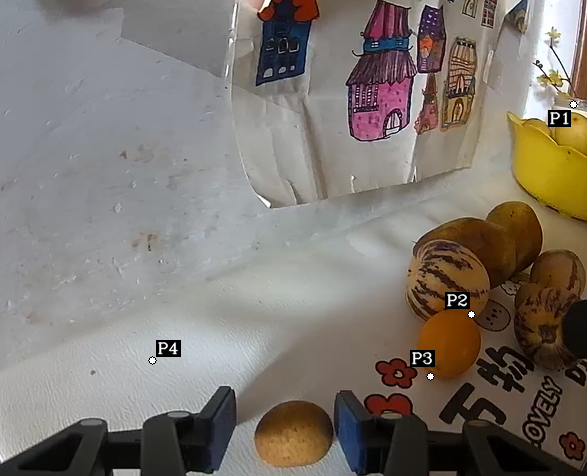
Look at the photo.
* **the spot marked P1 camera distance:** 408 millimeters.
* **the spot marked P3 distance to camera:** 191 millimeters.
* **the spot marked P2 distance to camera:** 206 millimeters.
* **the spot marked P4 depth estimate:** 177 millimeters.
